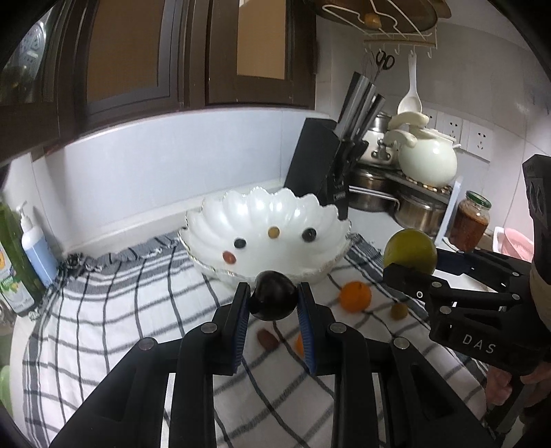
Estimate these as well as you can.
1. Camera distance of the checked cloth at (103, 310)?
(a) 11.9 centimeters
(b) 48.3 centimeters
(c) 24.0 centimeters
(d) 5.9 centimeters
(c)
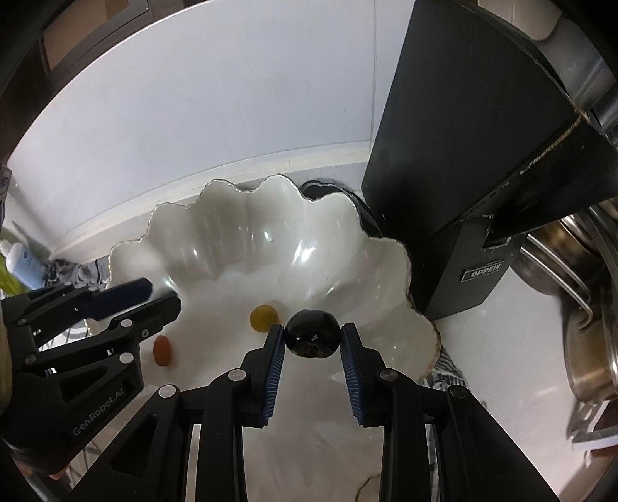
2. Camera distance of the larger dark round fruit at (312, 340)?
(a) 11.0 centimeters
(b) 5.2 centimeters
(a)
